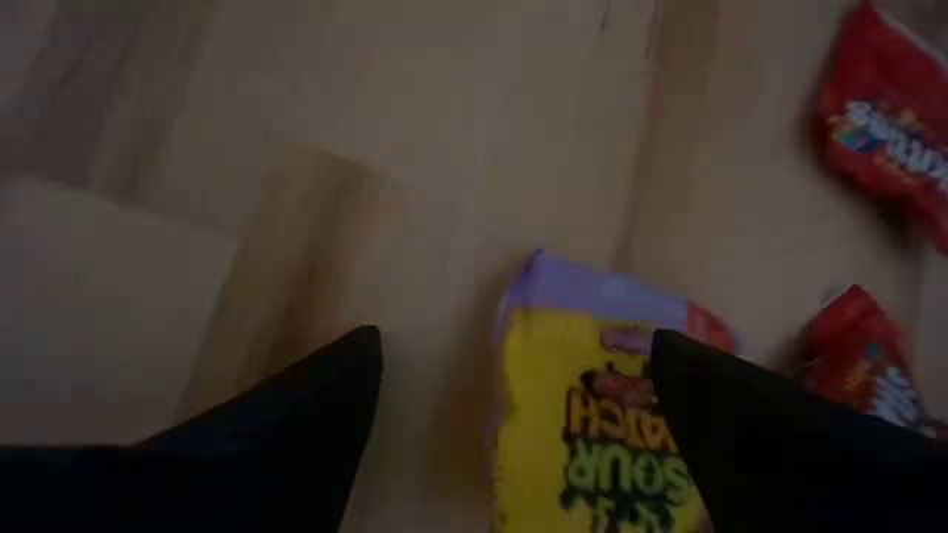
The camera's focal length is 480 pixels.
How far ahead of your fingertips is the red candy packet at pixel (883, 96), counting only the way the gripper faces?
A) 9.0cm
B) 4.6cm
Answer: A
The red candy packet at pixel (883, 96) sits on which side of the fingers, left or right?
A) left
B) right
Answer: B
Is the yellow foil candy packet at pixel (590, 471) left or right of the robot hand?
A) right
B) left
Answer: A
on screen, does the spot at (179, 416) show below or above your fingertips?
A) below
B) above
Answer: A
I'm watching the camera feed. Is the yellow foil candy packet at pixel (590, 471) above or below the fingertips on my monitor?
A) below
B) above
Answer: A
